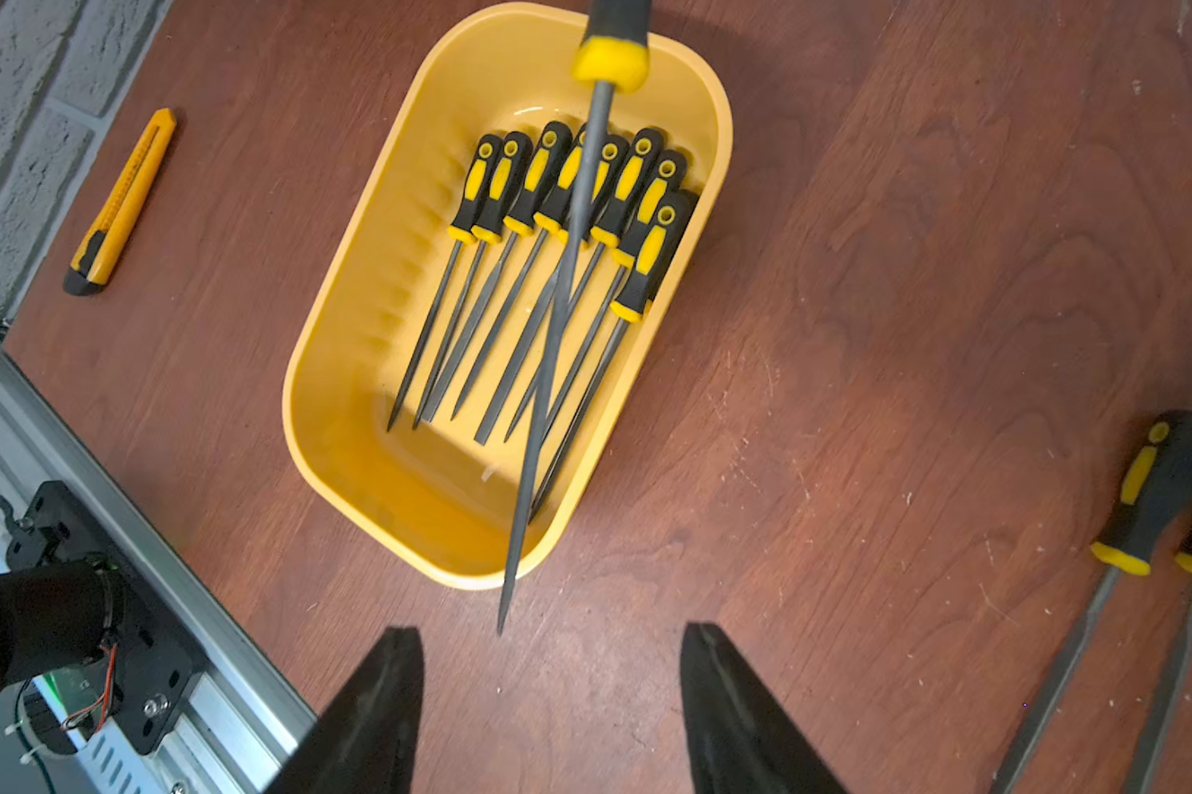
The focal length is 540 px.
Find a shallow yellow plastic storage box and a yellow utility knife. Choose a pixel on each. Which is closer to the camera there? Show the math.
Shallow yellow plastic storage box: pixel (423, 487), depth ~ 30.3 cm
Yellow utility knife: pixel (104, 241), depth ~ 42.1 cm
Compare the depths: 30.3 < 42.1
Answer: shallow yellow plastic storage box
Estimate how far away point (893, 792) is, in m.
0.23
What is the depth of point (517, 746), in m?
0.28
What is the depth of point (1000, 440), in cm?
23.1
